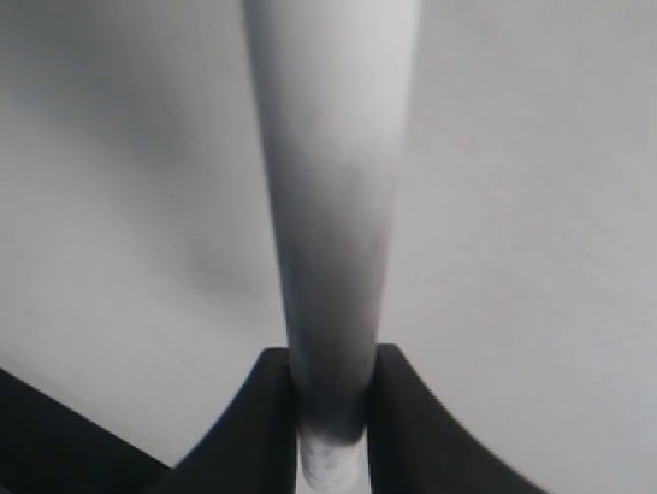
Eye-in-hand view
[request] Let me know the depth of the spot at 71,182. [m] A rough figure will do. Leave out the unit.
[reply] 0.17
[request] Which is nearest the camera out of the spot at 138,447 and the spot at 395,260?
[reply] spot at 395,260
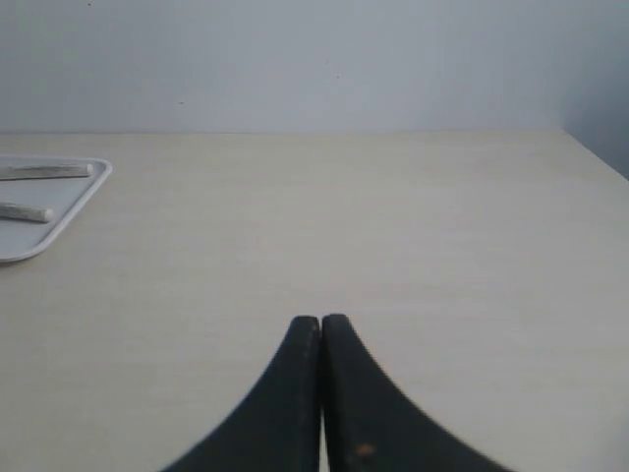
[request] Let me know the depth of the spot at 534,31. [m] A rough figure will do. Leave out the unit.
[reply] 0.63
[request] Which is nearest the camera out of the spot at 360,365 and the spot at 442,198?
[reply] spot at 360,365
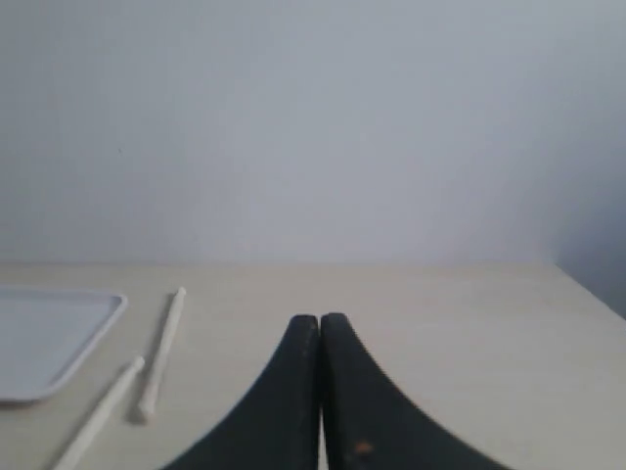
[request] Let me know the depth of the spot at 471,75. [m] A rough figure will do. Leave out the unit.
[reply] 0.64
[request] Which is nearest the camera out of the spot at 618,293 and the spot at 25,173?
[reply] spot at 25,173
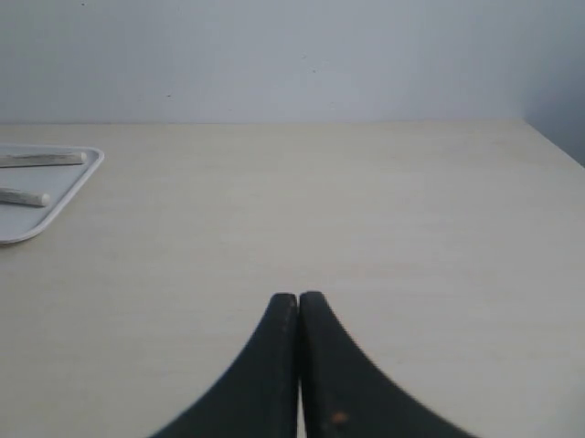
[request] Let me know the depth of the spot at 234,97. [m] A rough figure will do. Leave out the unit.
[reply] 0.66
[request] Which is nearest the camera out of the spot at 51,272 and the spot at 315,224?
[reply] spot at 51,272
